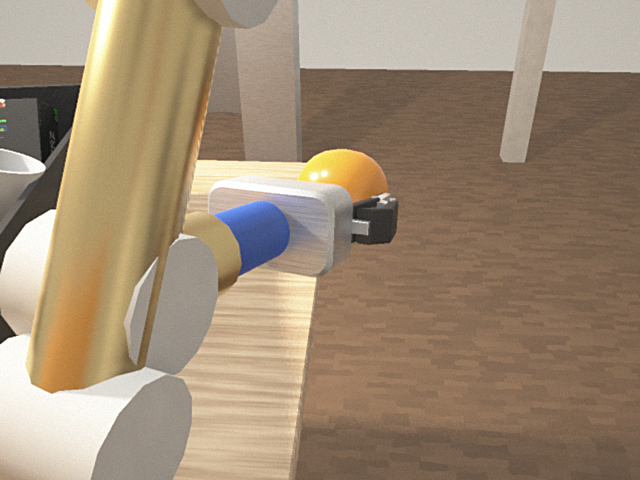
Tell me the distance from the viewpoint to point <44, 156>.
Its depth is about 0.680 m.
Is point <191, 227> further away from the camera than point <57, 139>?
no
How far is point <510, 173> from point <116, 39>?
It comes to 3.033 m.
